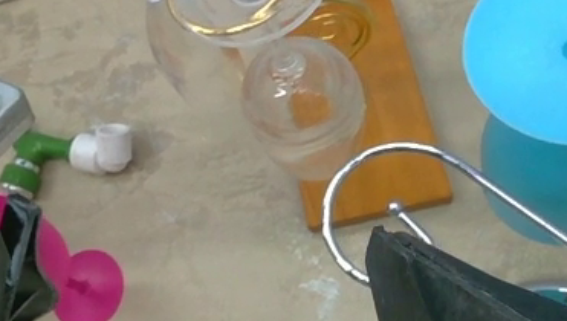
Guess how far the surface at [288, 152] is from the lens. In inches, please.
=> 14.9 in
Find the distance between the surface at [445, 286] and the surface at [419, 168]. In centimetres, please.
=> 46.7 cm
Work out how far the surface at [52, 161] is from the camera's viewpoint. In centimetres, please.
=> 67.1 cm
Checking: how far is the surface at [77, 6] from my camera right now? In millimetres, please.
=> 739 mm
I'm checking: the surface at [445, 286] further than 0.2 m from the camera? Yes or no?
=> no
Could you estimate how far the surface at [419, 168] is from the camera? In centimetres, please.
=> 57.0 cm
